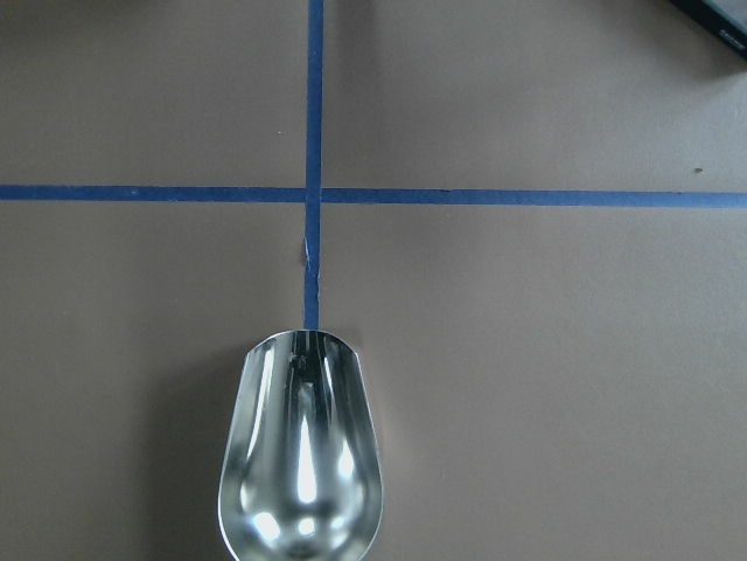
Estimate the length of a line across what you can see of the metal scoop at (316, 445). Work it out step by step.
True size ~ 9.1 cm
Edge pixels: (228, 445), (376, 445)
Apparent size = 376 - 228 = 148 px
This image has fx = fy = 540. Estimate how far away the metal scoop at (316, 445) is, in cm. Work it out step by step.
Distance = focal length * true size / apparent size = 540 * 9.1 / 148 = 33.2 cm
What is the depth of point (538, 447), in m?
0.36
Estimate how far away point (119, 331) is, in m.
0.36
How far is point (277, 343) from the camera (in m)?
0.35
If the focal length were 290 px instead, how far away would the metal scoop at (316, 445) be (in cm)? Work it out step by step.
Distance = focal length * true size / apparent size = 290 * 9.1 / 148 = 17.8 cm
